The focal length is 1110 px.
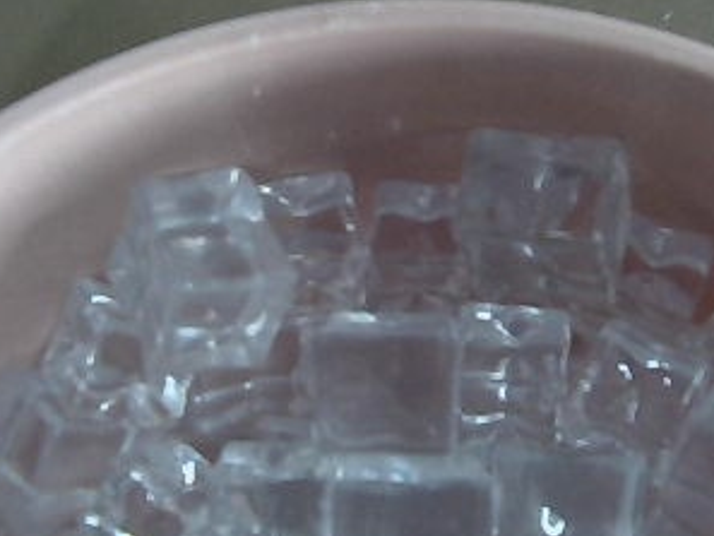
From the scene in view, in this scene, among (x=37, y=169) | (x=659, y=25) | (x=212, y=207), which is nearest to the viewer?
(x=37, y=169)

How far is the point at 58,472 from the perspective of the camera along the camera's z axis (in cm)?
18.2

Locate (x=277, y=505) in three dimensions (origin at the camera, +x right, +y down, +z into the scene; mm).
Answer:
(-12, 36, 172)

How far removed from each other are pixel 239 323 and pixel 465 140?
45 mm

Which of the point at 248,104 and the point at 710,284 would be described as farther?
the point at 710,284

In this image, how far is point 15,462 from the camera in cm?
18.5

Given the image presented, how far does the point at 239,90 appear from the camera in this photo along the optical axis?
14.6 cm

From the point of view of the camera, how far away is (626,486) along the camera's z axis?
0.550 ft

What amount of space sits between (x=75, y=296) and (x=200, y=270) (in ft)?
0.071

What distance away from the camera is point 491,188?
6.82 inches

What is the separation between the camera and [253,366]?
17.7 centimetres

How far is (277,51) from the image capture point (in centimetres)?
13.6

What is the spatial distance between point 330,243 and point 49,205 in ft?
0.150

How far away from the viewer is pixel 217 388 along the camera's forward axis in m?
0.178

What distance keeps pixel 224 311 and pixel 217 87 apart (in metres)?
0.044

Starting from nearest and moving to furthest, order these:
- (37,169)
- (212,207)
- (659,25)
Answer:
(37,169)
(212,207)
(659,25)

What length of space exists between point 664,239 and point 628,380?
2.4 centimetres

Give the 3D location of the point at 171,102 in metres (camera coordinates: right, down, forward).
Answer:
(-0.024, -0.021, 0.143)

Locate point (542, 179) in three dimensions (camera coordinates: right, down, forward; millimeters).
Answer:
(29, -14, 171)

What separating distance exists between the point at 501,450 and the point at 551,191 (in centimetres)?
4.1

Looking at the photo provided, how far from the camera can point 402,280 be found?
0.589 ft

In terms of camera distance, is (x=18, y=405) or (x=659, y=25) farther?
(x=659, y=25)
